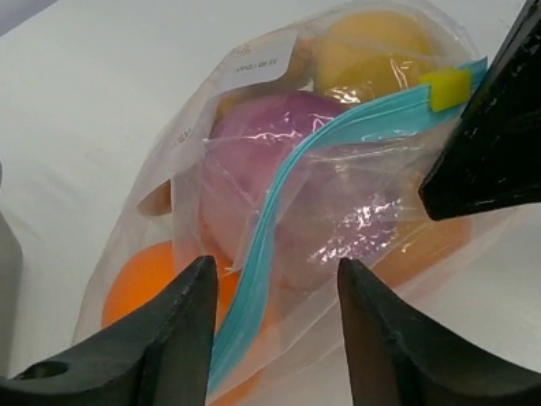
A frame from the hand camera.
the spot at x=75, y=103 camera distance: 18.0 in
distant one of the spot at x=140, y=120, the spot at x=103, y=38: the spot at x=103, y=38
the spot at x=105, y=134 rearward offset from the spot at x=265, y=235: 10.8 in
